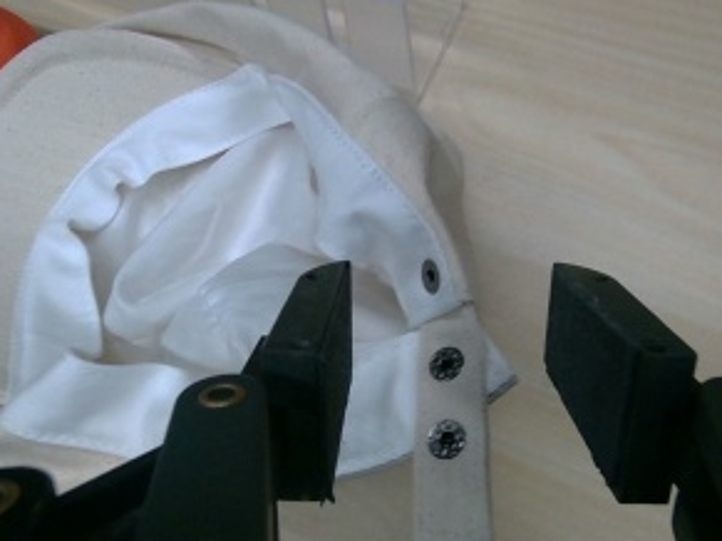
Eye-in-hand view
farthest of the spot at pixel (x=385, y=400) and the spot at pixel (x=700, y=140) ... The spot at pixel (x=700, y=140)
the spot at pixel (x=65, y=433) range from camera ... 8 inches
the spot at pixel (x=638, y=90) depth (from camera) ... 10 inches
